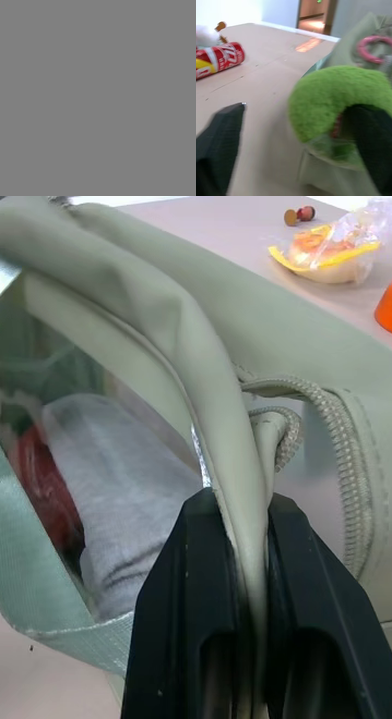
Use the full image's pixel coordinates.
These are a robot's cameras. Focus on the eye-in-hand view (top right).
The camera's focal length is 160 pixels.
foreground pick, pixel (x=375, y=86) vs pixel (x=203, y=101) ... pixel (x=375, y=86)
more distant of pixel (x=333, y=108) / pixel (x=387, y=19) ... pixel (x=387, y=19)
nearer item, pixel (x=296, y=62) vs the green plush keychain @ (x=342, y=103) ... green plush keychain @ (x=342, y=103)
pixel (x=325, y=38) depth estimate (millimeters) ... 711
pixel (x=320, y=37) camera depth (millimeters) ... 710
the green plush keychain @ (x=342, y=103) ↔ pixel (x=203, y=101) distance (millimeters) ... 251
